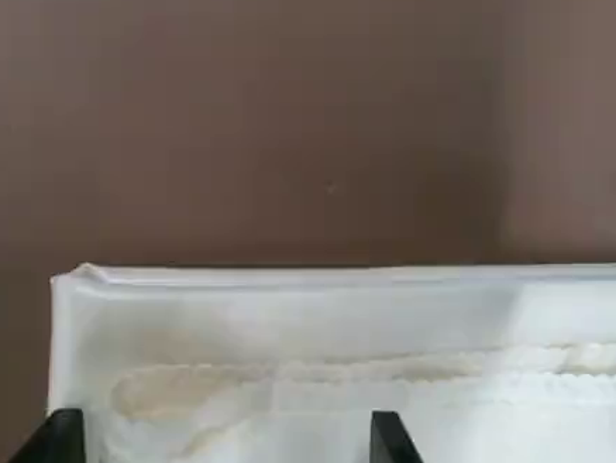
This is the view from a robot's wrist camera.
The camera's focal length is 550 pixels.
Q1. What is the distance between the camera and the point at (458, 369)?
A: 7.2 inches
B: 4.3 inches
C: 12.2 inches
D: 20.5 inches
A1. A

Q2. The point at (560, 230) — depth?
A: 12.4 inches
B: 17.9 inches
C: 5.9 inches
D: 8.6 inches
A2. D

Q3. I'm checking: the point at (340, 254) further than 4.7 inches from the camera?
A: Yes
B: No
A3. A

